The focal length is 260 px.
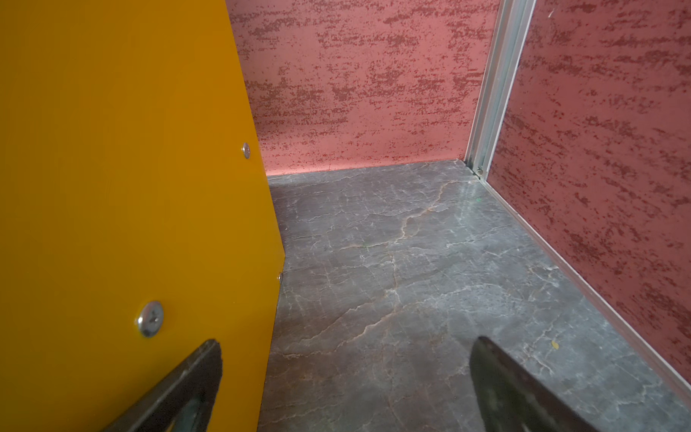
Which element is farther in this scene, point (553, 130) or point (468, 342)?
point (553, 130)

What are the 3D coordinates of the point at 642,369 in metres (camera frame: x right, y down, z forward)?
(0.218, 0.105, 0.196)

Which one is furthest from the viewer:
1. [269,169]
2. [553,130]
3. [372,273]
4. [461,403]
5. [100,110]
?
[269,169]

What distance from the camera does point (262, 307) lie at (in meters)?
0.206

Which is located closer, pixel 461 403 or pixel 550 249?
pixel 461 403

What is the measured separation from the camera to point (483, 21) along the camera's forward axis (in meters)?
0.374

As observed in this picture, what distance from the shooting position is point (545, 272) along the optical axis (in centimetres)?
26.3

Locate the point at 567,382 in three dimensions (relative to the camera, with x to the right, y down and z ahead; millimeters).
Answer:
(159, 112, 191)

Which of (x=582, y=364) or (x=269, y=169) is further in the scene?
(x=269, y=169)

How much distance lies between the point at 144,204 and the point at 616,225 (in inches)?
15.31

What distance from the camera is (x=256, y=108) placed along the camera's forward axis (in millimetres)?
410

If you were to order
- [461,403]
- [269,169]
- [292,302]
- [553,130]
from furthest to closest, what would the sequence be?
[269,169] → [553,130] → [292,302] → [461,403]

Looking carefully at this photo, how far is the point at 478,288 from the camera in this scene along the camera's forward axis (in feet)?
0.834

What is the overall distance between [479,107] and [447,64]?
0.085 metres

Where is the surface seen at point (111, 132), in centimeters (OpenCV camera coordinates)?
(-7.1, -2.4, 7.6)

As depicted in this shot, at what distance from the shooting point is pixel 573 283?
0.820ft

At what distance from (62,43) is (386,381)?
0.229 metres

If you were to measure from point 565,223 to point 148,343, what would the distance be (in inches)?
16.14

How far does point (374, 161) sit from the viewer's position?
48.2cm

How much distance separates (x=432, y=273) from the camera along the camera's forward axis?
0.882 ft

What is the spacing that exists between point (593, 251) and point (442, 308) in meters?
0.199

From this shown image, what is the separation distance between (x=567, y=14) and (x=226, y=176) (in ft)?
1.320

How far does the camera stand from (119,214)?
3.07 inches
